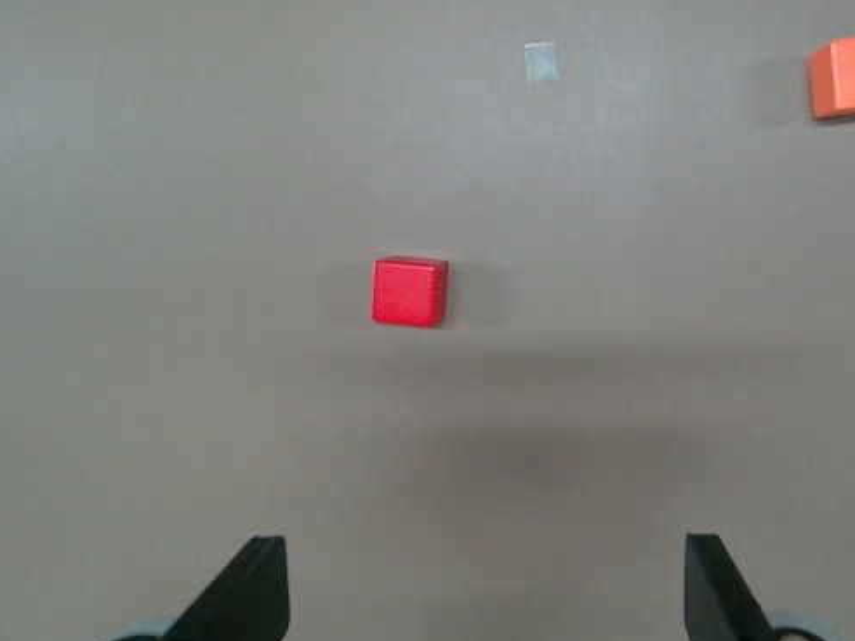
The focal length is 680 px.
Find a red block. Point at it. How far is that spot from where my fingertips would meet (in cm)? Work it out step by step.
Where the fingertips would meet: pixel (487, 550), depth: about 16.4 cm
Red block: pixel (410, 284), depth: about 51.1 cm
Ahead = object depth - fingertip depth = 51.1 - 16.4 = 34.7 cm
Right of the fingertips: about -8.0 cm
Down from the fingertips: about -7.1 cm
Straight-line distance = sqrt(ahead^2 + right^2 + down^2) = sqrt(34.7^2 + (-8.0)^2 + (-7.1)^2) = 36.3 cm
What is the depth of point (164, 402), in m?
0.589
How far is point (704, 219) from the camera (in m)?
0.540
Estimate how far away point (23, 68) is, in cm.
55.9
